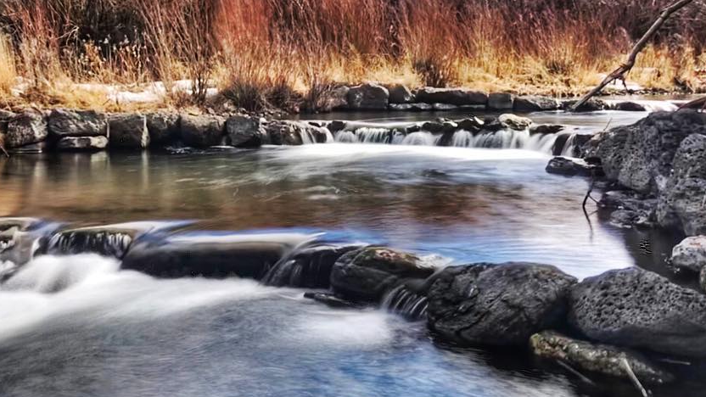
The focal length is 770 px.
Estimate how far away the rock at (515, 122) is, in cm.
741.4
